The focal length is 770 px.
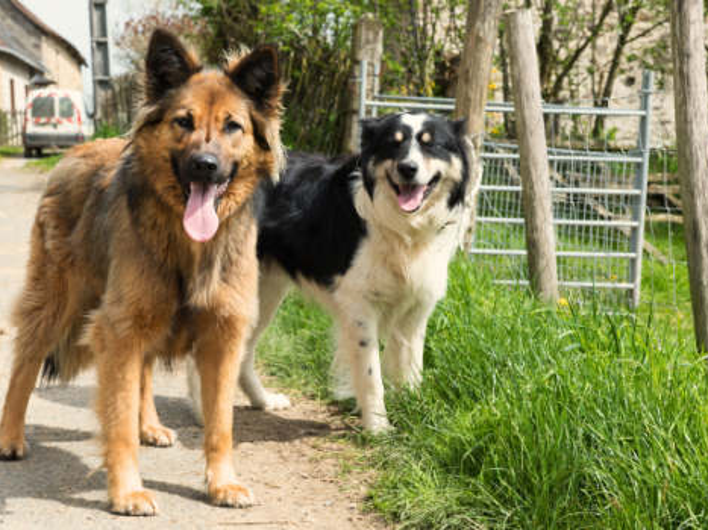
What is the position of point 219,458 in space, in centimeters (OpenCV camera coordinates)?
(-59, 84, 336)

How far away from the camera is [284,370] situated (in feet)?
17.8

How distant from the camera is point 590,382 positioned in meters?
3.21

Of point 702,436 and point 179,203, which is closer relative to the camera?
point 702,436

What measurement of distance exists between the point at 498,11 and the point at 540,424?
3186 mm

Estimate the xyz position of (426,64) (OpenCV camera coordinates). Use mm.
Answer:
(942, -2607, 10054)

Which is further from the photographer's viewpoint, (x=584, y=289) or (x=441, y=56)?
(x=441, y=56)

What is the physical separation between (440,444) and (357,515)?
1.71ft

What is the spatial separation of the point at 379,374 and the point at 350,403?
1.91 ft

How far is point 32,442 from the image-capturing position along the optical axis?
391 cm

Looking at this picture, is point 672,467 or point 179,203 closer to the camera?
point 672,467

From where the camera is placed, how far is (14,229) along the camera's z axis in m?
10.2

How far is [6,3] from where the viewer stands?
44378mm

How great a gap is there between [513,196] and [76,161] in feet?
15.1

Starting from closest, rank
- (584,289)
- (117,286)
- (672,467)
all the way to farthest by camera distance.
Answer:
(672,467)
(117,286)
(584,289)

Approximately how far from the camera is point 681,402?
2.98m

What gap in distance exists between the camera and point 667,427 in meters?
2.87

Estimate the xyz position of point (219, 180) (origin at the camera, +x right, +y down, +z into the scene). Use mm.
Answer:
(-553, -345, 3151)

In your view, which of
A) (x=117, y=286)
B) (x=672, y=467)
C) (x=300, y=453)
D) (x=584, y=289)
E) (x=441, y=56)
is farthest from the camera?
(x=441, y=56)

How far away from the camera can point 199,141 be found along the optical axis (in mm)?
3132

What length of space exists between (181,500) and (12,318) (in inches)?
51.3

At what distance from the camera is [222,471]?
3.35m

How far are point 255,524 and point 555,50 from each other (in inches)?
426
